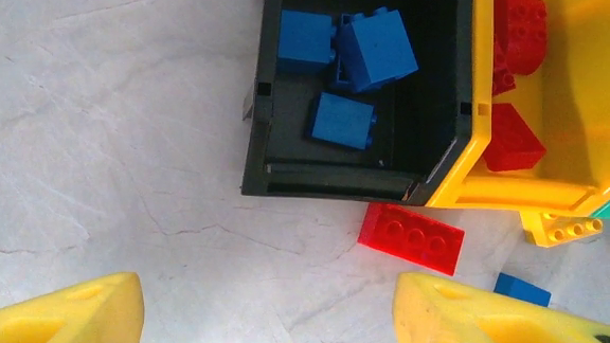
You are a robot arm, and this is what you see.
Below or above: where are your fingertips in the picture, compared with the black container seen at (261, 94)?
In the picture, the fingertips are below the black container seen at (261, 94).
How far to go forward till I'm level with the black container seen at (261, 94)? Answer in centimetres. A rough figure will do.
About 13cm along the axis.
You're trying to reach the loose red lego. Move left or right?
Right!
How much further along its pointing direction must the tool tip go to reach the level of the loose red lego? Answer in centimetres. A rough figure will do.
Around 15cm forward.
